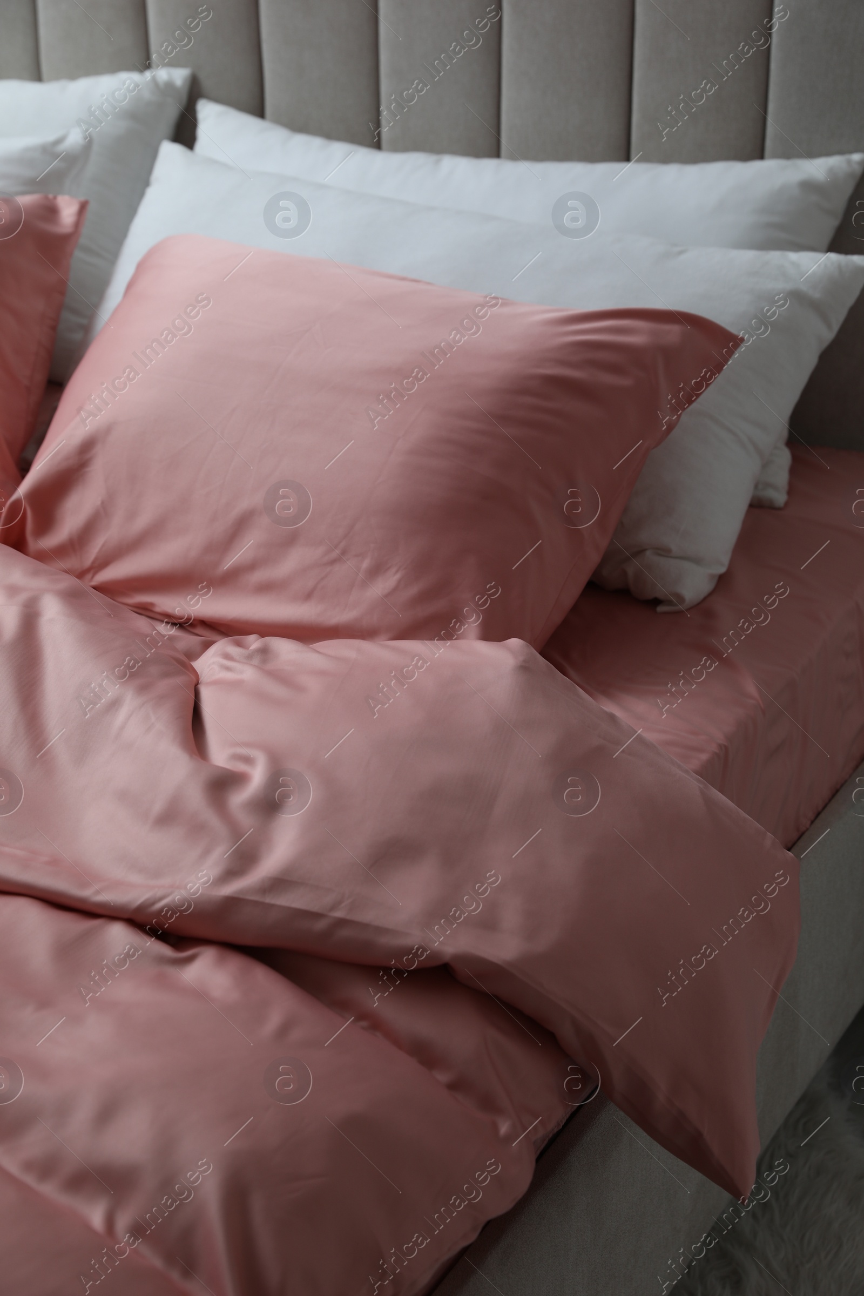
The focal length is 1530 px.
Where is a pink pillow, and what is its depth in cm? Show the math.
Pixel: (349, 447)
Endpoints: (38, 458), (670, 426)
Size in pixels = √((670 - 38)² + (458 - 426)²) = 633 px
Actual size ≈ 62.0 cm
Depth = focal length · actual size / size in pixels = 1530 · 62.0 / 633 = 149.9 cm
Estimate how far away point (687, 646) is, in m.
1.54
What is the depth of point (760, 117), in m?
1.82
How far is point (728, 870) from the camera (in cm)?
124.8
